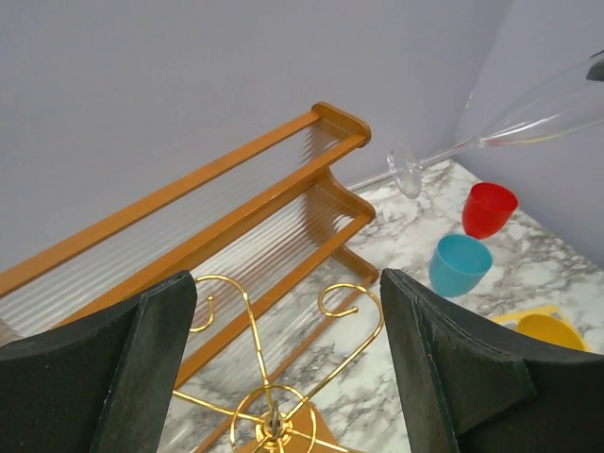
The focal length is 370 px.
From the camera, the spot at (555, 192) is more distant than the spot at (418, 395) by 74 cm.
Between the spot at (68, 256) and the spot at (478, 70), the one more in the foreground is the spot at (68, 256).
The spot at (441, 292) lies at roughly 60 cm from the camera.
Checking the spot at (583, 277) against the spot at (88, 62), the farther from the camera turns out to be the spot at (583, 277).
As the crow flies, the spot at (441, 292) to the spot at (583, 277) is 39 cm.
